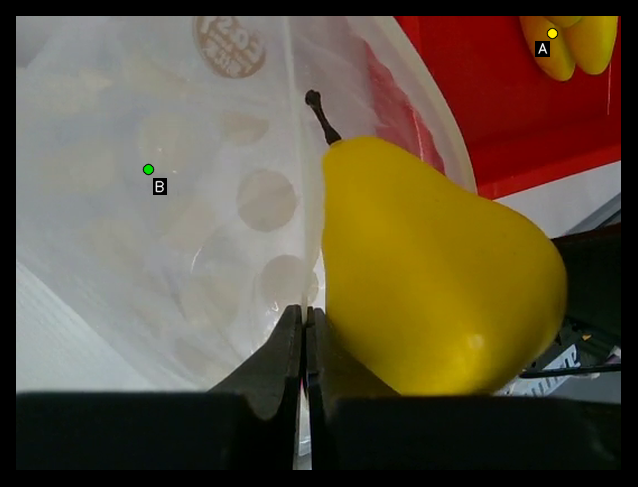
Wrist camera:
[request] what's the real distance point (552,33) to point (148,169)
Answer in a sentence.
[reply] From point (552,33) to point (148,169) it is 12.4in.
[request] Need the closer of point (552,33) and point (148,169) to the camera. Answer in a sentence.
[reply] Of point (552,33) and point (148,169), the one in front from the camera's view is point (148,169).
